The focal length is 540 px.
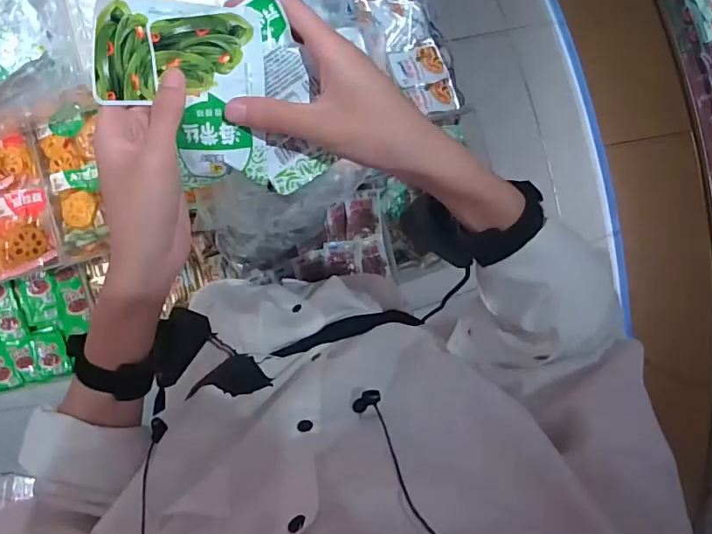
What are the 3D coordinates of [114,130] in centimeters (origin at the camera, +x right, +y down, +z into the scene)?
(-14.6, -8.4, 29.7)

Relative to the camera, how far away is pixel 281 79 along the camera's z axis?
32.5cm

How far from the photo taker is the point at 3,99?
529 millimetres

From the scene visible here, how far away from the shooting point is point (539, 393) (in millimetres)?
374

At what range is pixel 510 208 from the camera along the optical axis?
34.3 centimetres

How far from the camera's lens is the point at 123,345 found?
13.12 inches

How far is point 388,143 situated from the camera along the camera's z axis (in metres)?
0.31

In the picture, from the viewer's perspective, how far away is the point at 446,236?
39.8 centimetres

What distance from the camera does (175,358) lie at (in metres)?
0.40

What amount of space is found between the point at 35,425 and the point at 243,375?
180mm

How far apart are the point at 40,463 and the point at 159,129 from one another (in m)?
0.27

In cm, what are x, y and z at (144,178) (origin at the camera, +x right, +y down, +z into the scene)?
(-12.4, -5.2, 29.5)

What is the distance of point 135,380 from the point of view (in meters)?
0.36

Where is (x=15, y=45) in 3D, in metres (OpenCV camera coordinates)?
(-0.396, -0.271, 0.506)
